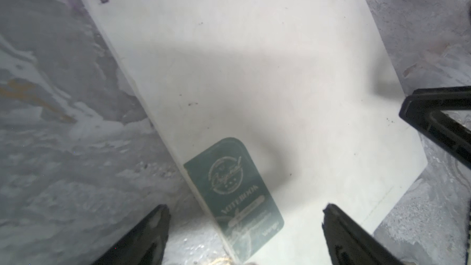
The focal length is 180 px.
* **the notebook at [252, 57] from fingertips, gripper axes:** Right: 0 cm, up: 7 cm and forward: 5 cm
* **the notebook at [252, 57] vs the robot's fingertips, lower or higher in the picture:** Higher
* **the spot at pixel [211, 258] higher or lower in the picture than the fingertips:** Lower
